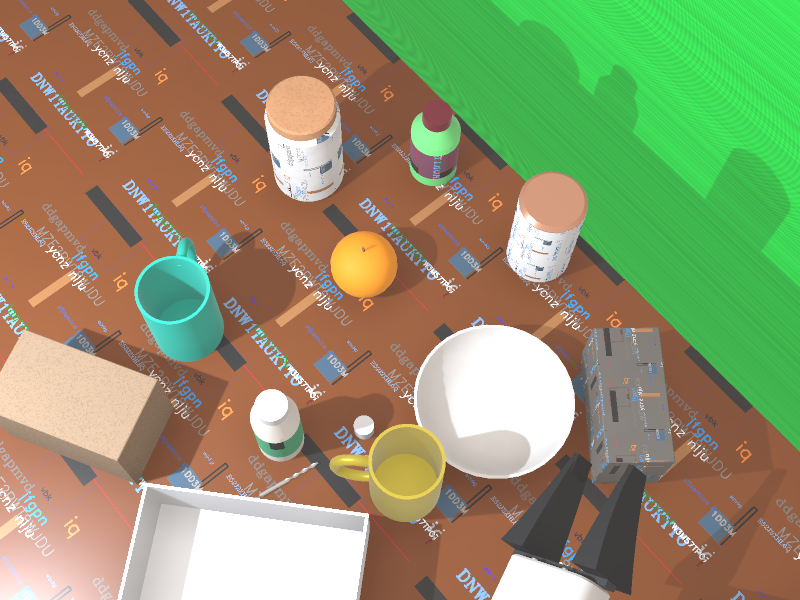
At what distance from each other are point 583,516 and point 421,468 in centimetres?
16.1

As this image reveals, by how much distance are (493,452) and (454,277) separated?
191 millimetres

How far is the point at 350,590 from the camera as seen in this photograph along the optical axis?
102.1cm

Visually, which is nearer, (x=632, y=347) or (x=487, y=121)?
(x=632, y=347)

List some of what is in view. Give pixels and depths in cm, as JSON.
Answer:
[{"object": "bottle", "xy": [434, 144], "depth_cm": 112.4}, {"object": "mug", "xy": [399, 471], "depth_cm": 106.5}]

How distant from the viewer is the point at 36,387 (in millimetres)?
1007

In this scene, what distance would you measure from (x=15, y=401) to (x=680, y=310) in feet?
3.286

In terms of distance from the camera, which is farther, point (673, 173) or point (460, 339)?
point (673, 173)

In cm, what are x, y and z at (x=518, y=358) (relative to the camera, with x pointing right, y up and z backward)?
(11.8, -5.8, -110.2)

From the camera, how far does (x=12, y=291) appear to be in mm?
1138

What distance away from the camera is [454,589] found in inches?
40.39

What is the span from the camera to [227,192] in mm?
1188

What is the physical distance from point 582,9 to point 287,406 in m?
0.675

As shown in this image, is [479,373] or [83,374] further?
[479,373]

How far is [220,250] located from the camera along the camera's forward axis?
1.160 metres

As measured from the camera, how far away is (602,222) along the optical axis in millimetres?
1669

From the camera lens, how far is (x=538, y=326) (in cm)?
113.1

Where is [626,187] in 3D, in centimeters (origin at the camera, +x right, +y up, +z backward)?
(31.6, 15.7, -154.8)
